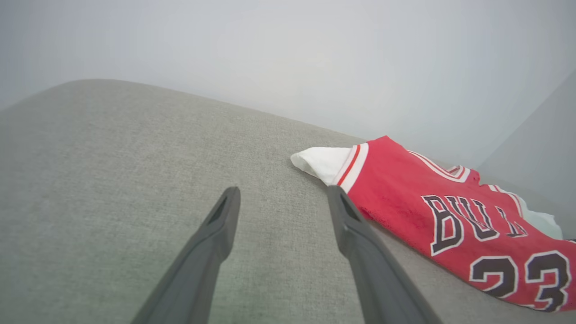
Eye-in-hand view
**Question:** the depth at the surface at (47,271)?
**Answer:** 5.2 inches

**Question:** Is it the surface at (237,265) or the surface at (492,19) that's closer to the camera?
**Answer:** The surface at (237,265)

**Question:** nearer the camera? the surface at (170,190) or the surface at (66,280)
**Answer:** The surface at (66,280)

